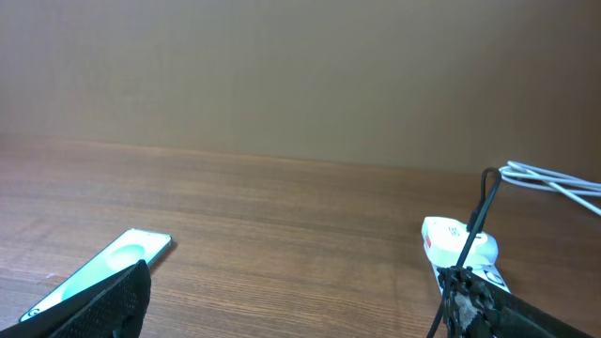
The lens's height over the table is 0.260 m.
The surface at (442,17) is 0.282 m above the table.
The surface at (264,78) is 0.162 m above the table.
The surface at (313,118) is 0.089 m above the table.
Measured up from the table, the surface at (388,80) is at 0.172 m.
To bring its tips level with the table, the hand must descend 0.188 m.
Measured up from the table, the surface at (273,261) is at 0.000 m.
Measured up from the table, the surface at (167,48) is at 0.209 m.
